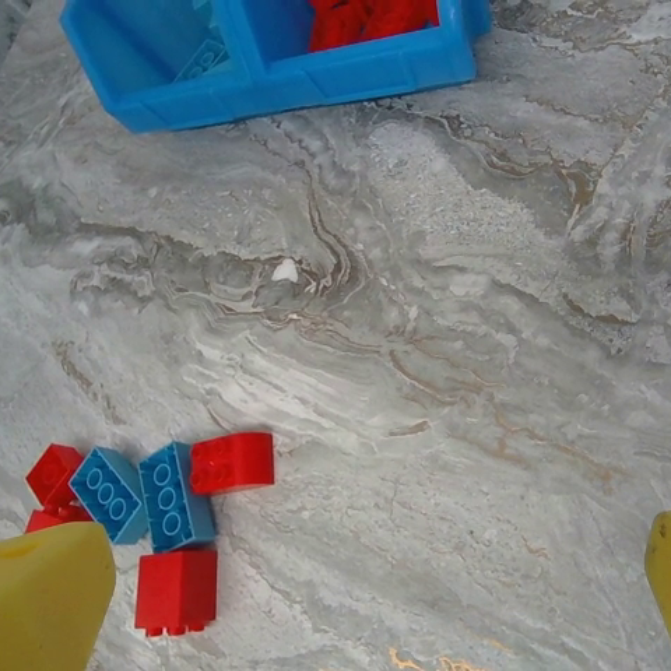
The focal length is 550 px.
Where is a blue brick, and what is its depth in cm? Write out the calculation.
Pixel: (106, 485)
Endpoints: (91, 514), (138, 476)
Apparent size = sqrt((138 - 91)^2 + (514 - 476)^2) = 60 px
True size: about 3.9 cm
Distance from the camera = focal length * true size / apparent size = 550 * 3.9 / 60 = 35.8 cm
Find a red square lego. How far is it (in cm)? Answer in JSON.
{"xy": [51, 475], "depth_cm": 37.8}
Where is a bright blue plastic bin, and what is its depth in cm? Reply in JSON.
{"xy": [168, 63], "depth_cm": 48.9}
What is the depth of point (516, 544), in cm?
26.7
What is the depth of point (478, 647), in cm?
25.8
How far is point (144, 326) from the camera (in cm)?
42.3
